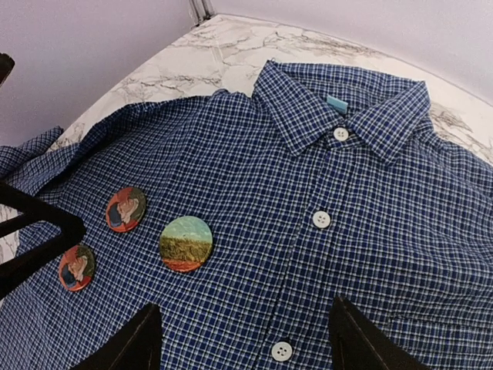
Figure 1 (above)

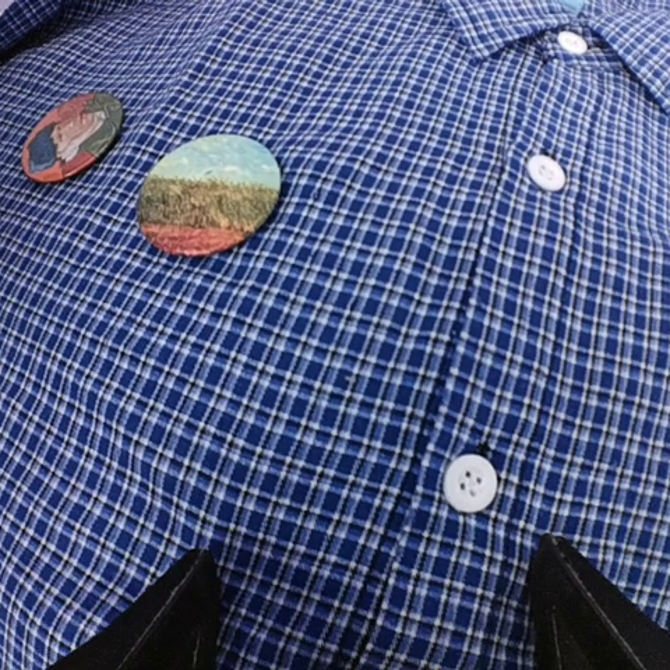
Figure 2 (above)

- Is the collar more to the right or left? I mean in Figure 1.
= right
